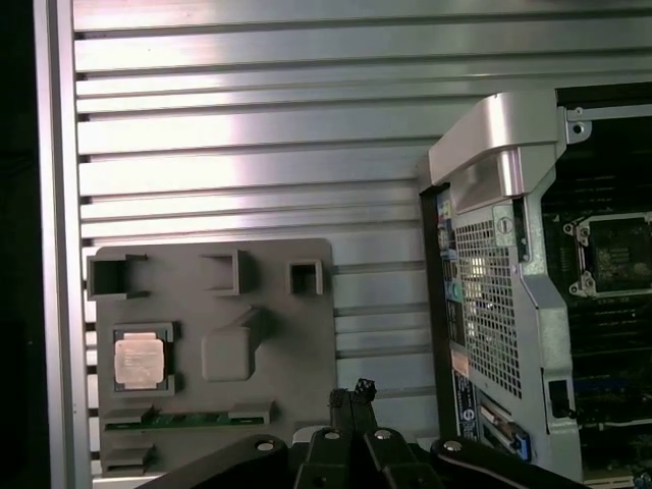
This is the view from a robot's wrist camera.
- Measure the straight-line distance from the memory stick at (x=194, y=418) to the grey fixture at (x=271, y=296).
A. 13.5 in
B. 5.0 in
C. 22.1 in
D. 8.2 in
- B
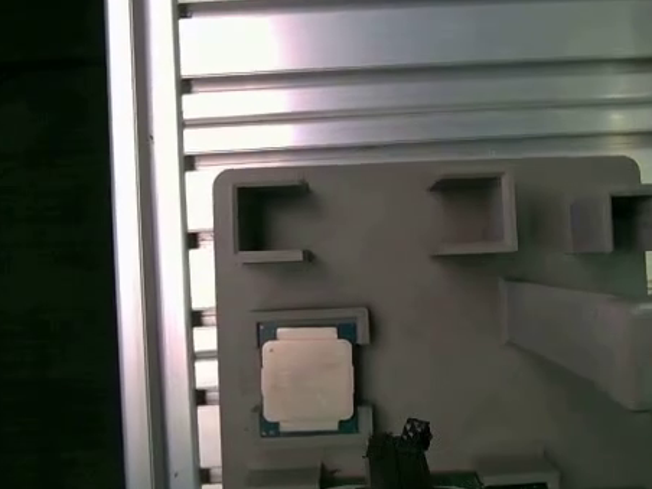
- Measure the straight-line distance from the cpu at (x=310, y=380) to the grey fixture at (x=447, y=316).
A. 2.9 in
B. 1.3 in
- A
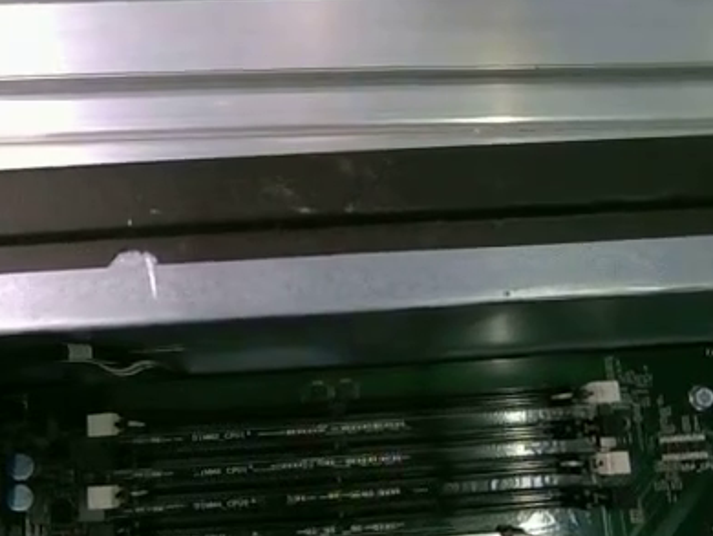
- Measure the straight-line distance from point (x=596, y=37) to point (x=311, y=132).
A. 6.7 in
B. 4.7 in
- B
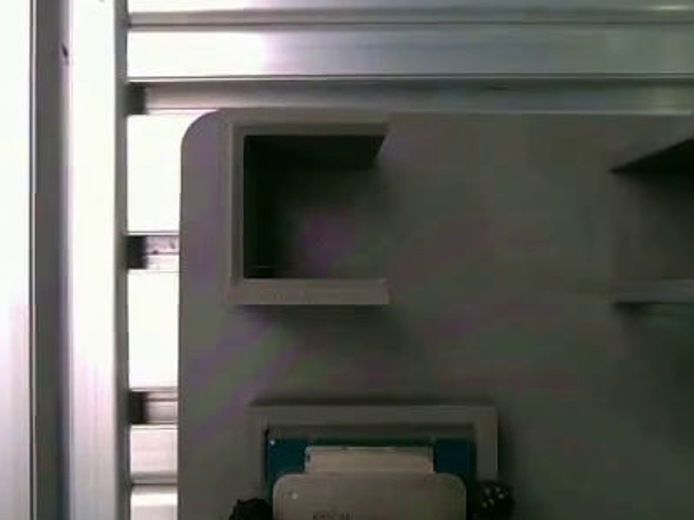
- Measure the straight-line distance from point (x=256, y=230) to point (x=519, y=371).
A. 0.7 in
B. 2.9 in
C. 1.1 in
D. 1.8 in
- B
